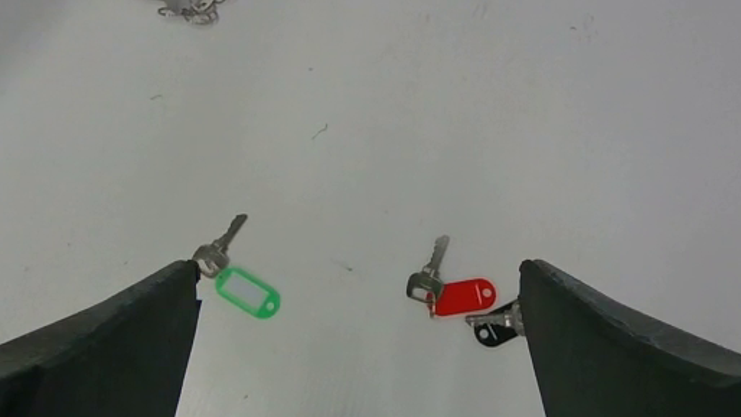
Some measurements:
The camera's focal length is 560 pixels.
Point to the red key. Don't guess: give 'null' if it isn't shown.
460,293
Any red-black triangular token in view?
No.
